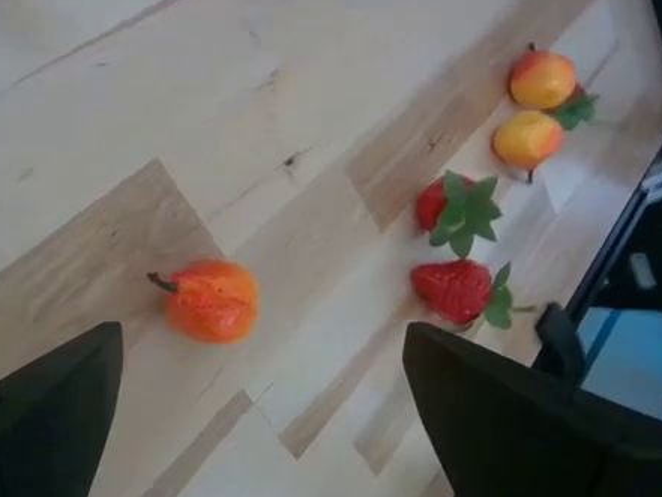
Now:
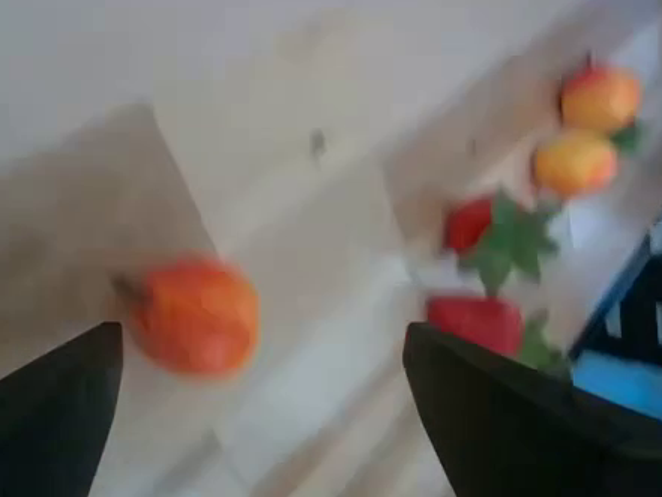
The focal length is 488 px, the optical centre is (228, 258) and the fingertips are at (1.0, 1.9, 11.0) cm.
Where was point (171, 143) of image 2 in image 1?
[178, 182]
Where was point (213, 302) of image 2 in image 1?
[221, 288]
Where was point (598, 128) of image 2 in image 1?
[542, 108]
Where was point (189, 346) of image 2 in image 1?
[209, 322]
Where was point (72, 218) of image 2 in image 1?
[117, 245]
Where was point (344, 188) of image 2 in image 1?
[318, 193]
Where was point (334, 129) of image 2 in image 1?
[301, 150]
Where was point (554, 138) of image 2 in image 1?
[509, 120]
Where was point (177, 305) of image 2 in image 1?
[196, 293]
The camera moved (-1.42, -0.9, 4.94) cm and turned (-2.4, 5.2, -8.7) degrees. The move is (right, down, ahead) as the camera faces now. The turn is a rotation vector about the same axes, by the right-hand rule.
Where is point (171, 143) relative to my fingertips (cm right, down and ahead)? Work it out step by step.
Same point in image 1: (178, 182)
Lens distortion: small
Corrected for the turn = (178, 182) rotated by (2.4, -5.2, 8.7) degrees = (146, 150)
Parallax in x = 146 - 171 = -25 px
Pixels from centre = 146 - 228 = -82 px
Depth = (focal length * move right - pixels from centre * move ahead) / parallax = (488 * (-1.42) - (-82) * 4.94) / (-25) = (-692.96 - (-405.08)) / (-25) = -287.88 / (-25) = 11.5 cm
Right of the camera = (x - centre x) * depth / focal length = (171 - 228) * 11.5 / 488 = -1.3 cm
Down from the camera = (y - centre y) * depth / focal length = (143 - 258) * 11.5 / 488 = -2.7 cm
Offset = (right, down, depth) - fingertips = (-1.3, -2.7, 11.5) - (1.0, 1.9, 11.0) = (-2.3, -4.6, 0.5) cm
Is that point where the fingertips would close? no
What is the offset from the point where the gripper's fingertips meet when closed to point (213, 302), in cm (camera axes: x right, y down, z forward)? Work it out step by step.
Same point in image 1: (221, 288)
Lens distortion: small
Corrected for the turn = (221, 288) rotated by (2.4, -5.2, 8.7) degrees = (174, 263)
Parallax in x = 174 - 213 = -39 px
Pixels from centre = 174 - 228 = -54 px
Depth = (focal length * move right - pixels from centre * move ahead) / parallax = (488 * (-1.42) - (-54) * 4.94) / (-39) = (-692.96 - (-266.76)) / (-39) = -426.2 / (-39) = 10.9 cm
Right of the camera = (x - centre x) * depth / focal length = (213 - 228) * 10.9 / 488 = -0.3 cm
Down from the camera = (y - centre y) * depth / focal length = (302 - 258) * 10.9 / 488 = 1.0 cm
Offset = (right, down, depth) - fingertips = (-0.3, 1.0, 10.9) - (1.0, 1.9, 11.0) = (-1.3, -0.9, -0.1) cm
Is that point where the fingertips would close? yes
